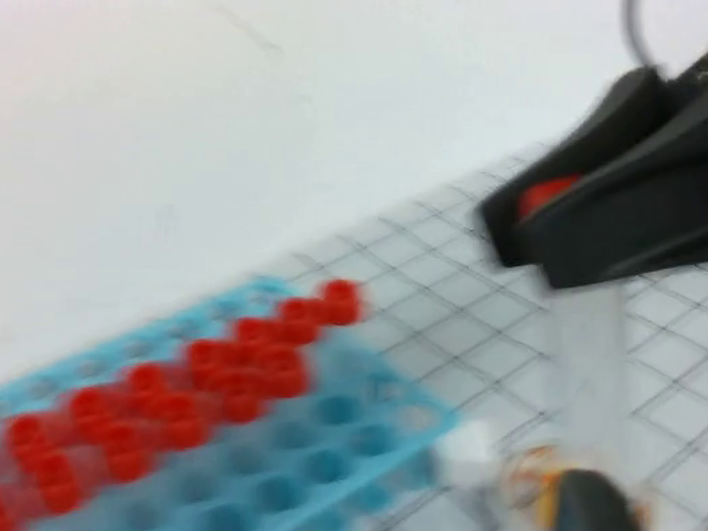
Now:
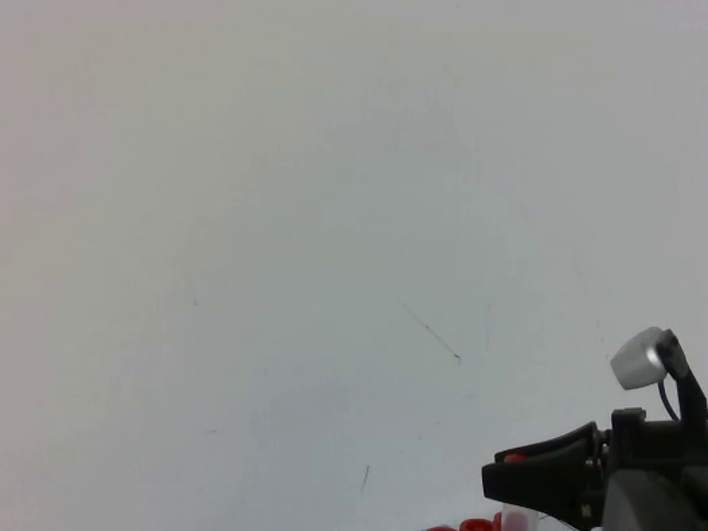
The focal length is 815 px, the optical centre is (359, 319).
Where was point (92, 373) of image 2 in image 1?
out of view
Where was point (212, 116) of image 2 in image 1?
out of view
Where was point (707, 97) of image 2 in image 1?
out of view
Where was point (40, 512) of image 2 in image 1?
out of view
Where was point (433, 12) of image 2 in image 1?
out of view
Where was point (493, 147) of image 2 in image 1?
out of view
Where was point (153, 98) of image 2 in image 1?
out of view
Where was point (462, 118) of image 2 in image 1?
out of view
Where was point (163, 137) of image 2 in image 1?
out of view
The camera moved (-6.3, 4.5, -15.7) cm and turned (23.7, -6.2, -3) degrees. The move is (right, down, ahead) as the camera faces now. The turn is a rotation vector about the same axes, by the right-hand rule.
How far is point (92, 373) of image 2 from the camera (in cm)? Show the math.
Same point in image 1: out of view, so can't triangulate
Depth by eye ≈ 63.5 cm
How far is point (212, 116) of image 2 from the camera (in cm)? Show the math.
Same point in image 1: out of view, so can't triangulate
Depth by eye ≈ 64.2 cm
